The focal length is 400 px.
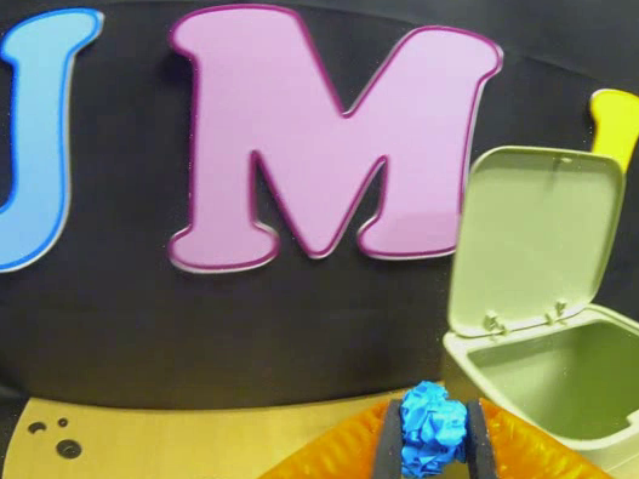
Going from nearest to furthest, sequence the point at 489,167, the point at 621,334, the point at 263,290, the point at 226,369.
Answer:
the point at 489,167 < the point at 621,334 < the point at 263,290 < the point at 226,369

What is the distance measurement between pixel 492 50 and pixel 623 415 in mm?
504

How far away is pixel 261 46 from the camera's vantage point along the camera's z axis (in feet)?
1.108

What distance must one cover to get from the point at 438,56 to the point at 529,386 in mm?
442

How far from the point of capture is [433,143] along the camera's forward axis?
1.298 feet

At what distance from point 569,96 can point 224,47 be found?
42.3 cm

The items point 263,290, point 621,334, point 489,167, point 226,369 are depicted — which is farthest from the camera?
point 226,369

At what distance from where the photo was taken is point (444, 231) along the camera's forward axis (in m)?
0.432

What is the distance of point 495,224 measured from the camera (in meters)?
0.294

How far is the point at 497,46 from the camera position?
363 millimetres

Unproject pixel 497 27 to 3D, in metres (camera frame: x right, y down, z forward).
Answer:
(0.189, -0.286, 0.355)

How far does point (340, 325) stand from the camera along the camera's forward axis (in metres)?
0.480

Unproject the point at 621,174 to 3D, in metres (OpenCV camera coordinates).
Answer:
(0.286, -0.074, 0.286)

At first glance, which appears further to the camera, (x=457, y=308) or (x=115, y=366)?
(x=115, y=366)

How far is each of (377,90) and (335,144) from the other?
0.078m

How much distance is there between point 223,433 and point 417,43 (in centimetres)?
66.5

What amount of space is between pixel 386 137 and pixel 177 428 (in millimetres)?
590

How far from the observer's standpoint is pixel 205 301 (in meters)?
0.440

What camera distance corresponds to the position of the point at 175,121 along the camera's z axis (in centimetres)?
35.9

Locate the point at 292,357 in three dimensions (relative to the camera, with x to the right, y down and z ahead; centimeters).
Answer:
(-4.2, 17.7, 50.1)

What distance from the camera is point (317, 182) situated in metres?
0.398

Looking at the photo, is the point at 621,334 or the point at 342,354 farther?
the point at 342,354

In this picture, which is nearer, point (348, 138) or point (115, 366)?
point (348, 138)
